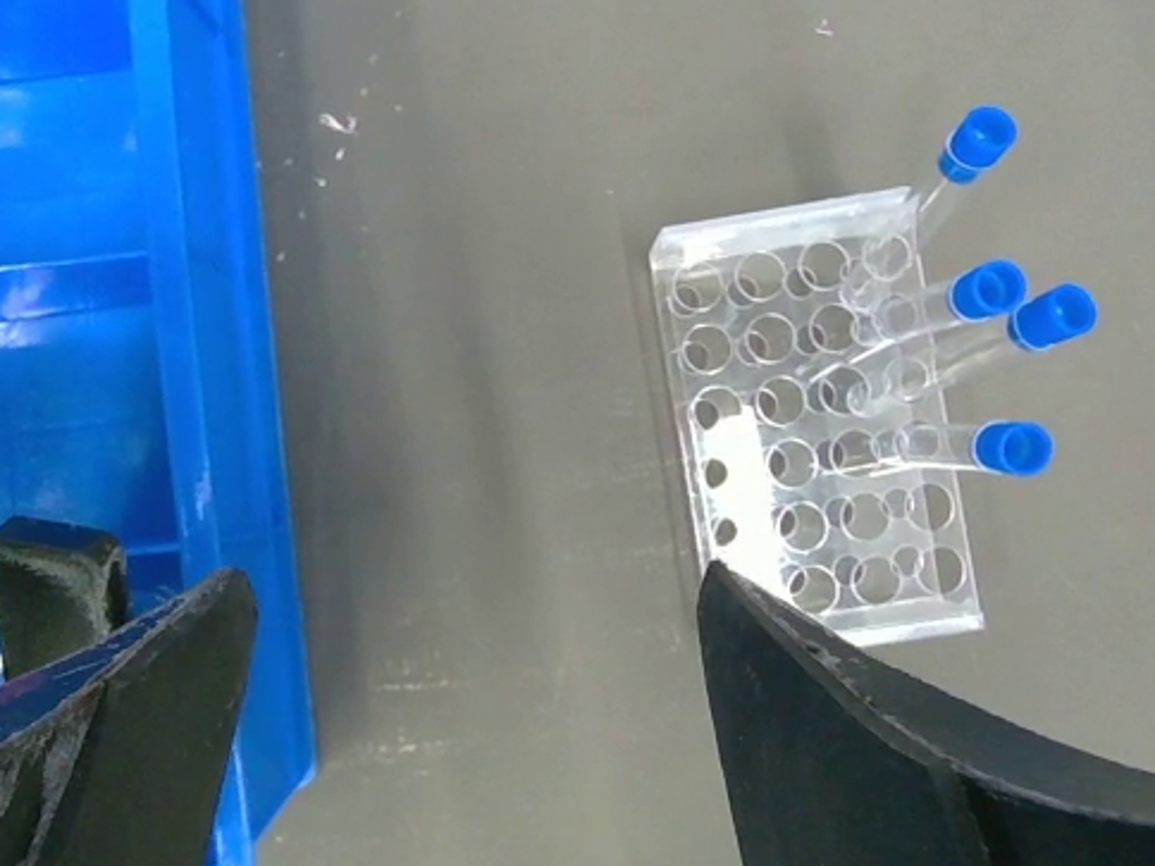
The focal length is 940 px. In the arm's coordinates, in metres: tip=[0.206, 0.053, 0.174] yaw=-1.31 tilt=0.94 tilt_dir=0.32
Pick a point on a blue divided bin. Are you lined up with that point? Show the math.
Blue divided bin: pixel (8, 60)
Going straight down, the gripper lands at: (520, 553)
Gap right in the image ~ -0.169 m
Gap up in the image ~ 0.160 m
Image right, in the arm's axes = (cos(yaw), sin(yaw)) = (cos(-1.31), sin(-1.31)) = (0.258, -0.966)
Image up, in the arm's axes = (-sin(yaw), cos(yaw)) = (0.966, 0.258)
Move = gap right * image right + gap up * image up = -0.169 * (0.258, -0.966) + 0.160 * (0.966, 0.258) = (0.111, 0.205) m
Goal = tip + move = (0.206, 0.053) + (0.111, 0.205) = (0.317, 0.258) m
Length of the move = sqrt(0.111**2 + 0.205**2) = 0.233 m
Lined up (within 0.02 m)? 0.233 >= 0.02, so no
